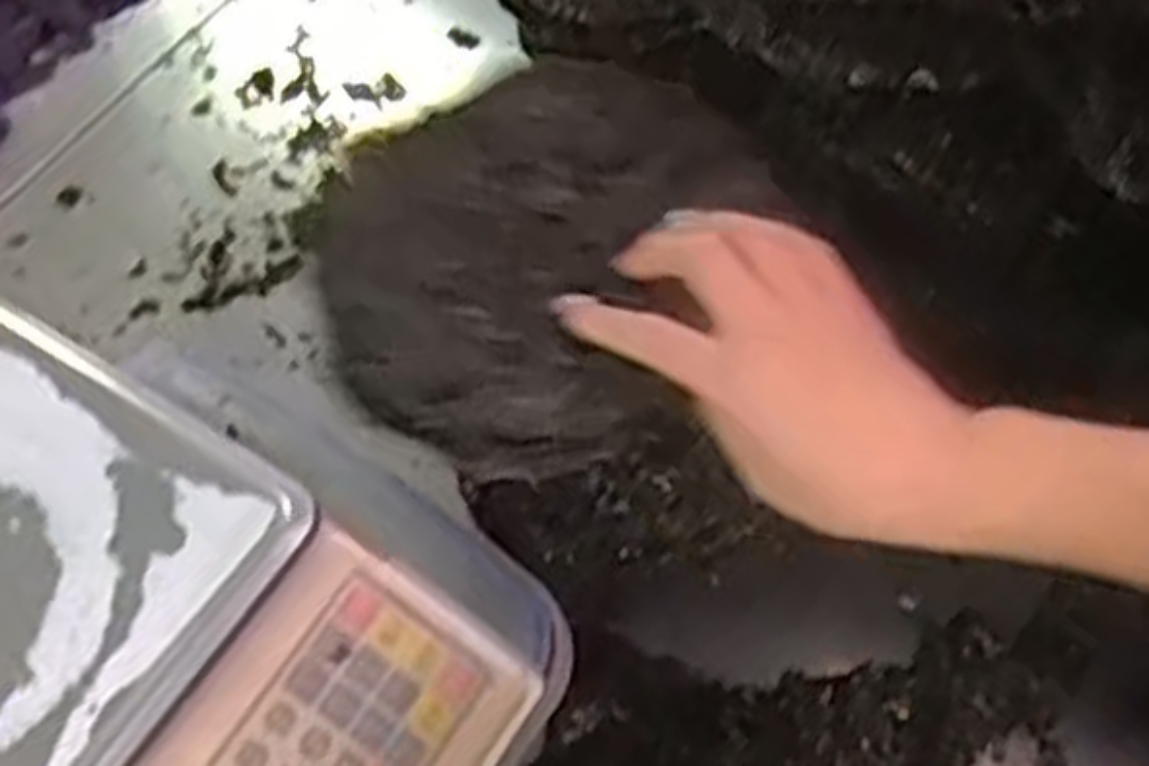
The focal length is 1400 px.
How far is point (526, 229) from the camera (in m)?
0.591
